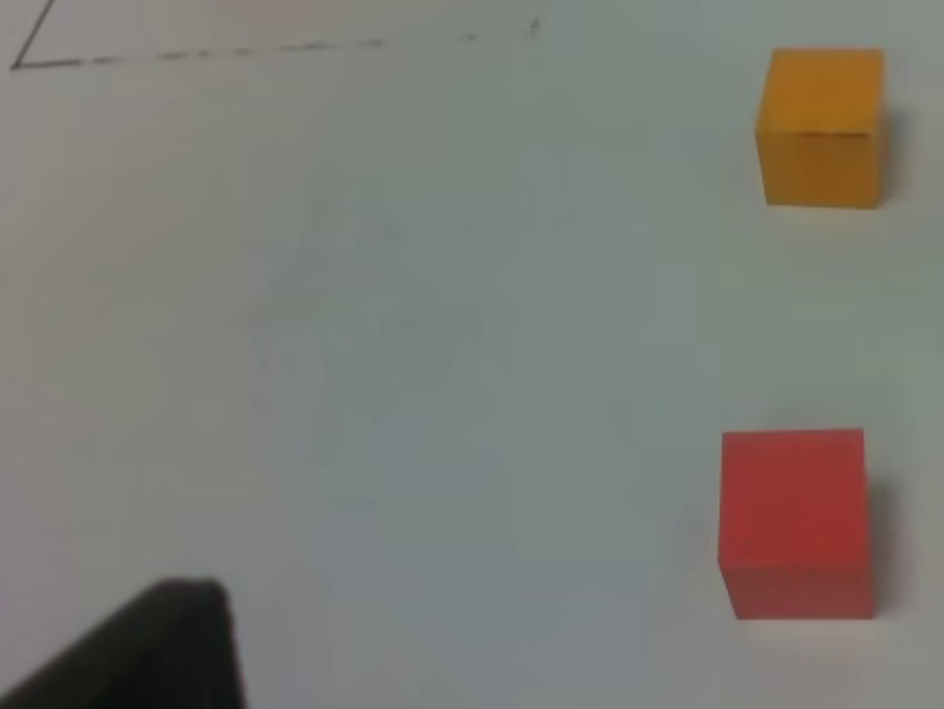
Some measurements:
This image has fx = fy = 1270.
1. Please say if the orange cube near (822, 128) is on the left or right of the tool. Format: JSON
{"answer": "right"}
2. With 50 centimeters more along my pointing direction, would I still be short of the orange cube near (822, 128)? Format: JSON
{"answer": false}
